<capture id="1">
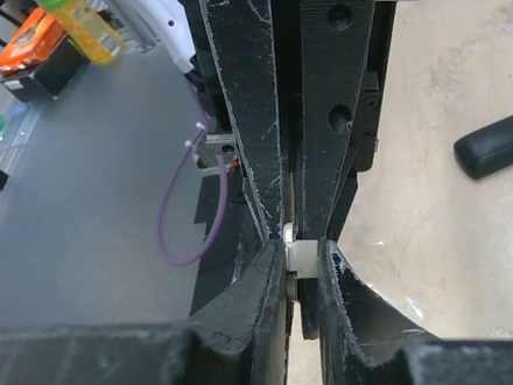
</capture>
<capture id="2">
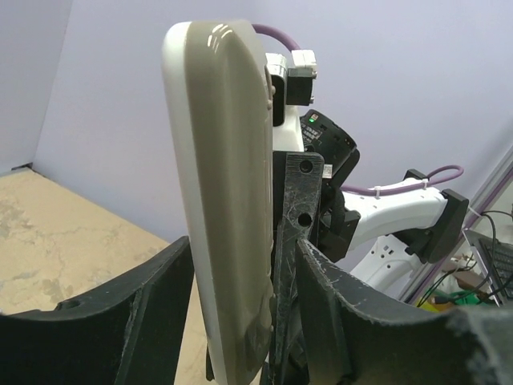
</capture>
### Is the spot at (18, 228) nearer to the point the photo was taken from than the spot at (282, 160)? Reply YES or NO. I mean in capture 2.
NO.

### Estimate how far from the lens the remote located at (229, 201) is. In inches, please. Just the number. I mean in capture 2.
3.2

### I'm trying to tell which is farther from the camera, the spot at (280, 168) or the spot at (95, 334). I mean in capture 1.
spot at (280, 168)

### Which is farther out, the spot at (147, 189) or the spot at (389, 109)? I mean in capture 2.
spot at (147, 189)

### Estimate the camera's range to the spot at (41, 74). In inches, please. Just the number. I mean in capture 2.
28.6

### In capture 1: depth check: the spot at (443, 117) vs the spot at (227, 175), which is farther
spot at (227, 175)

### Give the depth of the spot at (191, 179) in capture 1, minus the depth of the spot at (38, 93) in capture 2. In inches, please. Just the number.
-6.2

